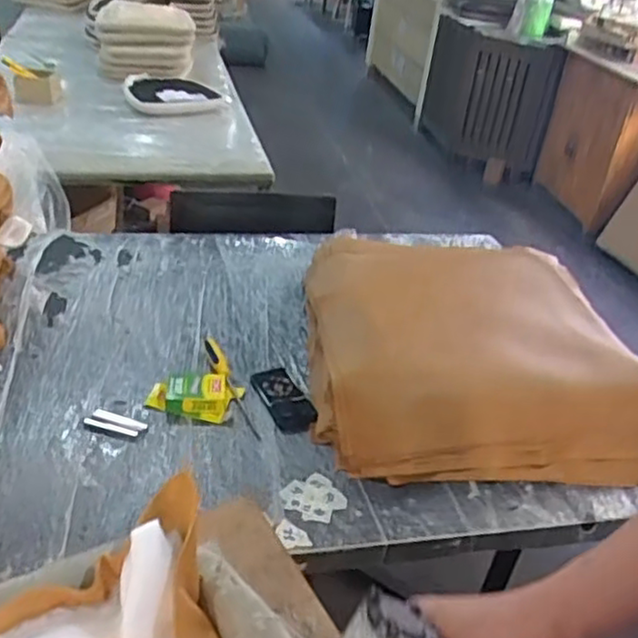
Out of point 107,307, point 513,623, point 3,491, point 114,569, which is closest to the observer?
point 513,623

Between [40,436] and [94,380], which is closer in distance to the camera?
[40,436]

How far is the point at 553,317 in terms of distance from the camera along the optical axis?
4.543 ft

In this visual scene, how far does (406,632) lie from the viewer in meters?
0.395

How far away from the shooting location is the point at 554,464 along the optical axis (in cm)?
122.9

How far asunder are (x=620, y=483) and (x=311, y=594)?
0.796m

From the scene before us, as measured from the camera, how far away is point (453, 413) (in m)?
1.214

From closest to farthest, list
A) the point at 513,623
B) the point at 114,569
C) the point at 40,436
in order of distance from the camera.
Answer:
the point at 513,623, the point at 114,569, the point at 40,436

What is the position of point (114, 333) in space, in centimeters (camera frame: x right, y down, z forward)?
(-44.4, 3.3, 148.9)

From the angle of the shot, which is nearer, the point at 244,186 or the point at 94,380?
the point at 94,380

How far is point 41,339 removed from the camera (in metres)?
1.423

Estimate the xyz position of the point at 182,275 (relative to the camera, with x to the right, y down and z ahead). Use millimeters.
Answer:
(-342, -108, 1712)

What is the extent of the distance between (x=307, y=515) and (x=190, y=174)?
5.781ft

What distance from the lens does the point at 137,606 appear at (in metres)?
0.556

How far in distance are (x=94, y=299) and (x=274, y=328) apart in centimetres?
42.6

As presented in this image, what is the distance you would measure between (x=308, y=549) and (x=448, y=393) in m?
0.367

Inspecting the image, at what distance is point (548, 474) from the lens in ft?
4.041

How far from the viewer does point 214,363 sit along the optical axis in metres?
1.410

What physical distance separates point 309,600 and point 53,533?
54.3 cm

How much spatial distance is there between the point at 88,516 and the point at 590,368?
0.925 m

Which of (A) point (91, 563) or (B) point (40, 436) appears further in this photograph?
(B) point (40, 436)

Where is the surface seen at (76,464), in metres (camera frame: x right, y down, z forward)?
(-0.415, 0.250, 1.172)

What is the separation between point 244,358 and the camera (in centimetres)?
145.8
